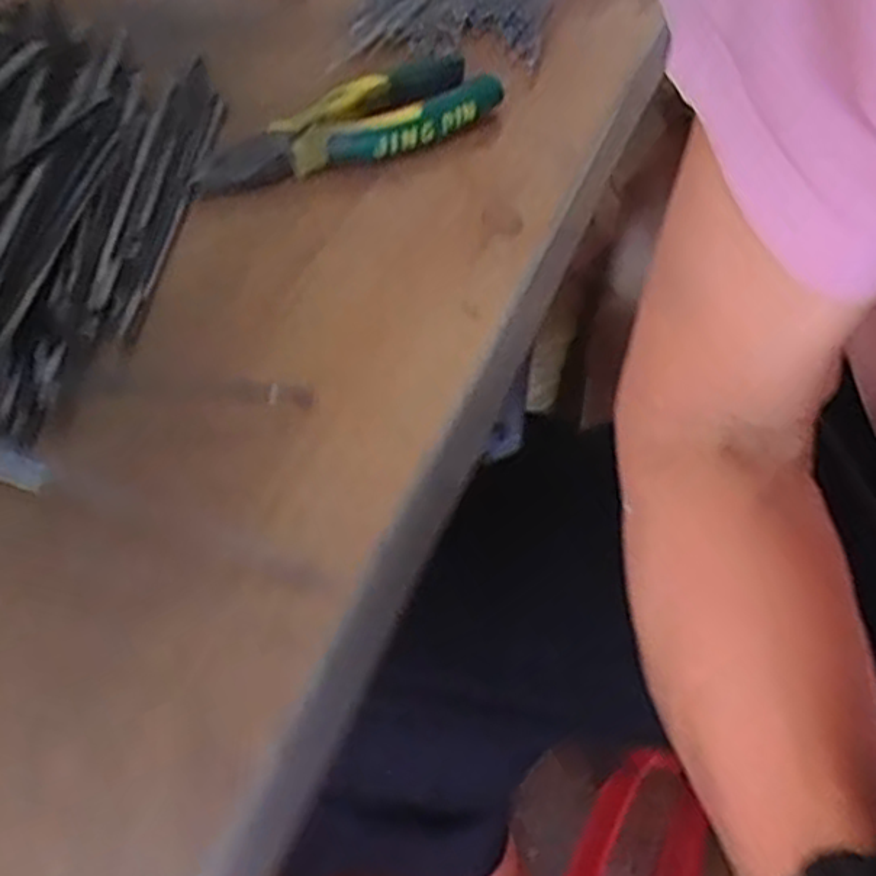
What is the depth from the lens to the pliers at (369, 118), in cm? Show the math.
Opposite edges: (198, 172), (500, 80)
Real size parallel to the image plane ≈ 15.4 cm
Size in pixels = sqrt((500 - 198)^2 + (172 - 80)^2) = 316 px
Focal length ≈ 940 px
Depth = focal length * real size / size in pixels = 940 * 15.4 / 316 = 45.8 cm
